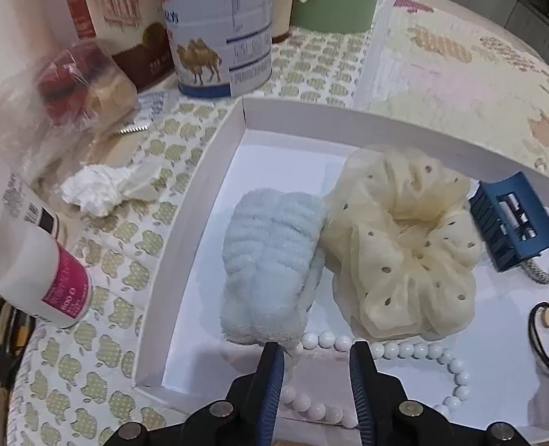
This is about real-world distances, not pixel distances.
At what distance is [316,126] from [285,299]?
147 mm

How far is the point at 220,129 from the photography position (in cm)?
20.2

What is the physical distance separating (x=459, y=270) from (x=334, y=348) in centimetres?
8.4

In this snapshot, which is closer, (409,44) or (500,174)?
(500,174)

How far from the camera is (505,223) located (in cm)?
16.2

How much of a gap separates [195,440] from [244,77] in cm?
27.6

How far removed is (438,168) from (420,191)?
0.024m

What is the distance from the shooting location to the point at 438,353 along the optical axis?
0.146m

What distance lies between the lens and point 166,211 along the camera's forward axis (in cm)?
20.8

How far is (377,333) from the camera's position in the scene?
142 millimetres

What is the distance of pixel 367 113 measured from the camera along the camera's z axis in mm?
209

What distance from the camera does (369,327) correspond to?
5.56 inches

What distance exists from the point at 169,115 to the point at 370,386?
271mm

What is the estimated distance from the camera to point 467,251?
14.8cm

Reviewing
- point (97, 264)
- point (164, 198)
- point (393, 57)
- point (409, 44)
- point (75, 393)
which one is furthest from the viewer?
point (409, 44)

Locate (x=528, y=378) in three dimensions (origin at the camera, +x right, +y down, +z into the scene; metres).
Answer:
(0.171, 0.100, 0.133)

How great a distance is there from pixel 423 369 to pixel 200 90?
28.9 cm

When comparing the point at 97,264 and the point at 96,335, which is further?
the point at 97,264

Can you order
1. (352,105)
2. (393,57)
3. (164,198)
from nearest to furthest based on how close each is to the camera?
1. (164,198)
2. (352,105)
3. (393,57)

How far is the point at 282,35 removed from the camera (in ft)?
1.083

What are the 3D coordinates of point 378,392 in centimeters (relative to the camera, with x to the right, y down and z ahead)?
(3.0, 5.0, 7.7)

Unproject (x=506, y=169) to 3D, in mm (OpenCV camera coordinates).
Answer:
(190, -54, 200)

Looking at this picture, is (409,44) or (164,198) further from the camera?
(409,44)
